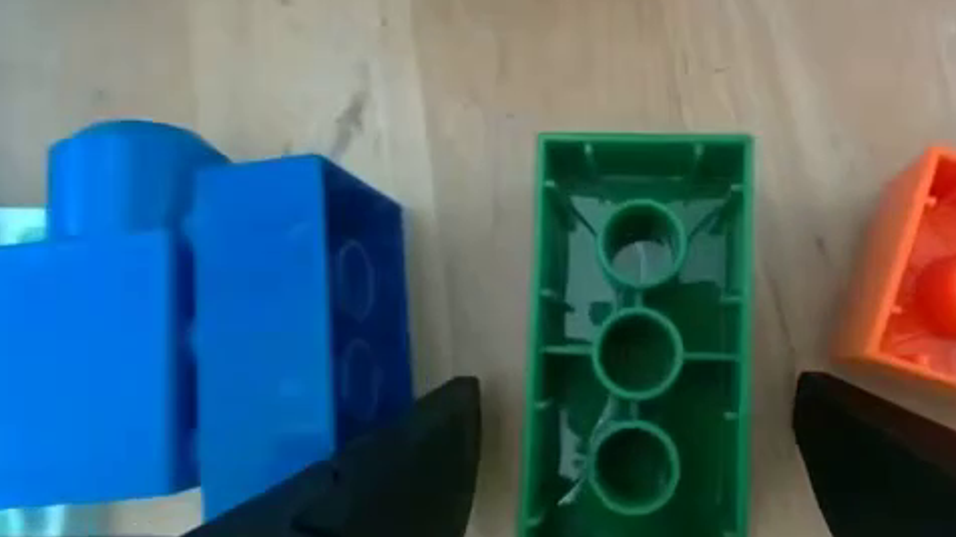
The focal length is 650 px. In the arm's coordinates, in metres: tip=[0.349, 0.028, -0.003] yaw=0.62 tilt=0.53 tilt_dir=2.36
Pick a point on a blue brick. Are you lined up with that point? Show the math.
Blue brick: at (81, 423)
Going straight down, the gripper lands at: (635, 395)
Offset right in the image ≈ -0.076 m
Offset up in the image ≈ -0.005 m
Image right, in the arm's axes = (cos(yaw), sin(yaw)) = (cos(0.62), sin(0.62)) = (0.814, 0.581)
Image up, in the arm's axes = (-sin(yaw), cos(yaw)) = (-0.581, 0.814)
Move = offset right · image right + offset up · image up = -0.076 · (0.814, 0.581) + (-0.005) · (-0.581, 0.814) = (-0.059, -0.048) m
New position = tip + move = (0.349, 0.028) + (-0.059, -0.048) = (0.290, -0.020) m
Length of the move = √((-0.059)² + (-0.048)²) = 0.076 m
Lined up (within 0.02 m)? 0.076 ≥ 0.02, so no
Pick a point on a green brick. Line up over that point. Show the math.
Green brick: at (635, 449)
Going straight down, the gripper lands at: (635, 395)
Offset right in the image ≈ 0.000 m
Offset up in the image ≈ -0.009 m
Image right, in the arm's axes = (cos(yaw), sin(yaw)) = (cos(0.62), sin(0.62)) = (0.814, 0.581)
Image up, in the arm's axes = (-sin(yaw), cos(yaw)) = (-0.581, 0.814)
Move = offset right · image right + offset up · image up = 0.000 · (0.814, 0.581) + (-0.009) · (-0.581, 0.814) = (0.005, -0.007) m
New position = tip + move = (0.349, 0.028) + (0.005, -0.007) = (0.354, 0.021) m
Length of the move = √(0.005² + (-0.007)²) = 0.009 m
Lined up before the move (within 0.02 m)? 0.009 < 0.02, so yes
